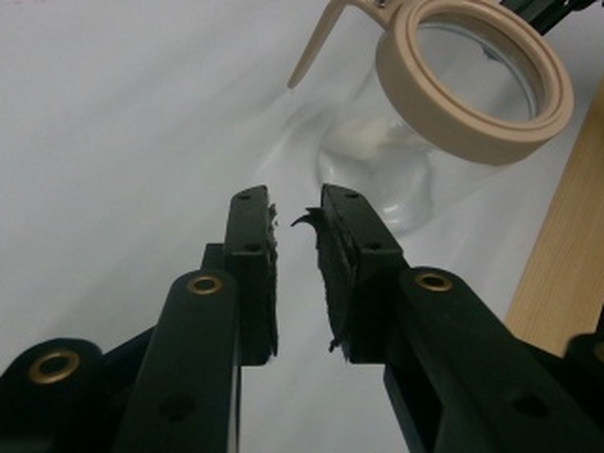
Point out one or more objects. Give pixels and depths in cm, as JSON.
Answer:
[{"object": "jar", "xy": [393, 178], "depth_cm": 22.4}]

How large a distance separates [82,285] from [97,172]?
5.8cm

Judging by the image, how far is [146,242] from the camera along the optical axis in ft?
0.619

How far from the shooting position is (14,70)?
0.202 meters

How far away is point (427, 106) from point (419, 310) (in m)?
0.104

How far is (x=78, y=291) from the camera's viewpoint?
170 mm

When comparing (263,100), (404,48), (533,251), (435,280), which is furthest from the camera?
(533,251)

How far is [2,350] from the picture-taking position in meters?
0.152

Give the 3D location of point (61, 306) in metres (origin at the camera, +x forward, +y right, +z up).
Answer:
(0.165, -0.102, -0.034)

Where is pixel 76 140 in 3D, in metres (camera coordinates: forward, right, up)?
(0.198, -0.114, 0.044)

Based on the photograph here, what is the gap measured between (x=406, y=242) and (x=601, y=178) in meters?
0.193

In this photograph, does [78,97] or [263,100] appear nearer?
[78,97]

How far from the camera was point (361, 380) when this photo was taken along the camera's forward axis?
0.195m

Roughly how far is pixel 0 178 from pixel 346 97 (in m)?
0.202

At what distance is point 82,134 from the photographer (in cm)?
20.0

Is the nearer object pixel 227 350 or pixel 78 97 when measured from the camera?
pixel 227 350

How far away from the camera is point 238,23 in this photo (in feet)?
0.881

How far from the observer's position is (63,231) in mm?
178
